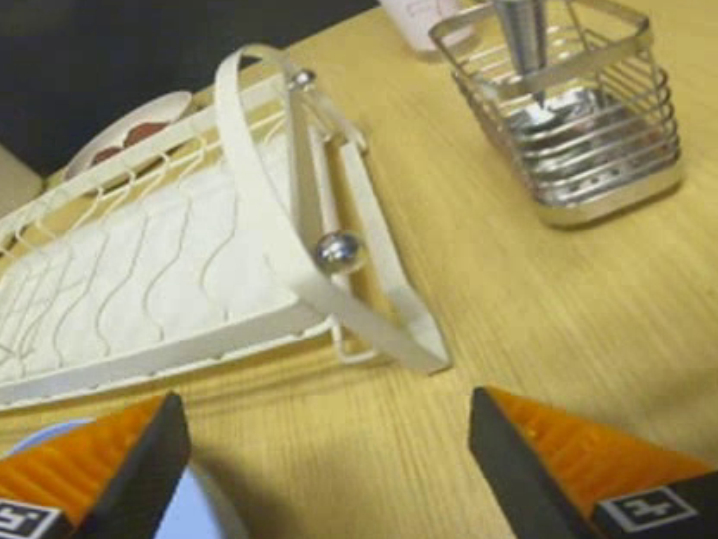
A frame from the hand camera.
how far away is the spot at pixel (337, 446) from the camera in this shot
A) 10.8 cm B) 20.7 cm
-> B) 20.7 cm
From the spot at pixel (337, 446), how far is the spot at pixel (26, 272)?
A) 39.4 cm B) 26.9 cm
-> A) 39.4 cm
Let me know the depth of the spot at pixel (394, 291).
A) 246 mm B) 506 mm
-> A) 246 mm
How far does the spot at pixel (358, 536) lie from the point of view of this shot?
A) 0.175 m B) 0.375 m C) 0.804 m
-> A) 0.175 m
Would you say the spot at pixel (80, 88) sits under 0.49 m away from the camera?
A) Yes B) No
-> B) No
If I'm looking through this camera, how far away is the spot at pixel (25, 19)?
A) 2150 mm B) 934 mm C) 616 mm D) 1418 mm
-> C) 616 mm
